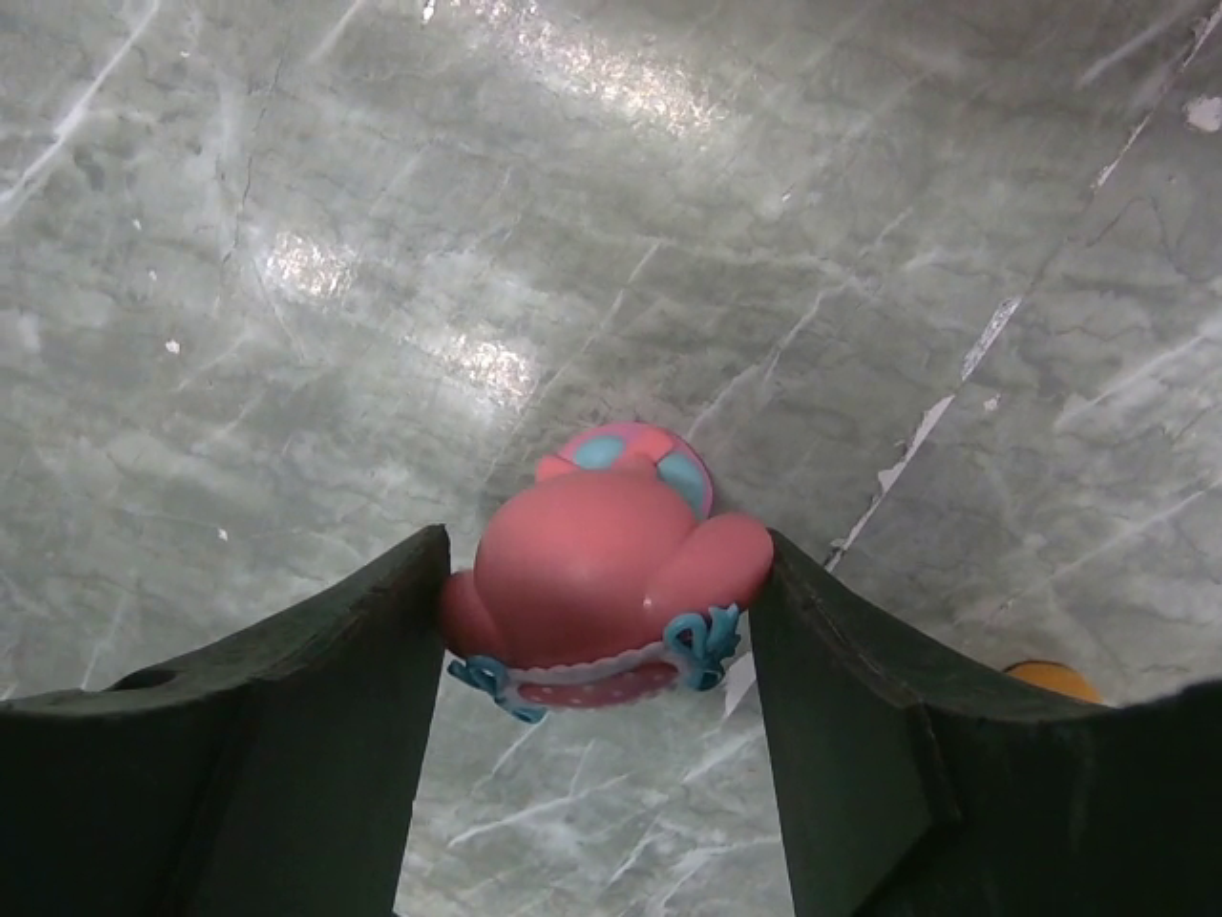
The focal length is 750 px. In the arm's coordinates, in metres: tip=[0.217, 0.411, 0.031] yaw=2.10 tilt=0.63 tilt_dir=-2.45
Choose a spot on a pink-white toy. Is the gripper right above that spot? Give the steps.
Pink-white toy: at (604, 597)
Where the gripper would land: (598, 547)
Gap right in the picture ≈ 0.008 m
Gap up in the picture ≈ 0.007 m (as if seen from straight overhead; perspective puts the point's pixel below the landing spot)
Picture right, in the arm's axes = (cos(yaw), sin(yaw)) = (cos(2.10), sin(2.10)) = (-0.505, 0.863)
Picture up, in the arm's axes = (-sin(yaw), cos(yaw)) = (-0.863, -0.505)
Move = gap right × picture right + gap up × picture up = 0.008 × (-0.505, 0.863) + 0.007 × (-0.863, -0.505) = (-0.010, 0.003) m
New position = tip + move = (0.217, 0.411) + (-0.010, 0.003) = (0.207, 0.414) m
Distance to move = √((-0.010)² + 0.003²) = 0.010 m
Lined up (within 0.02 m)? 0.010 < 0.02, so yes
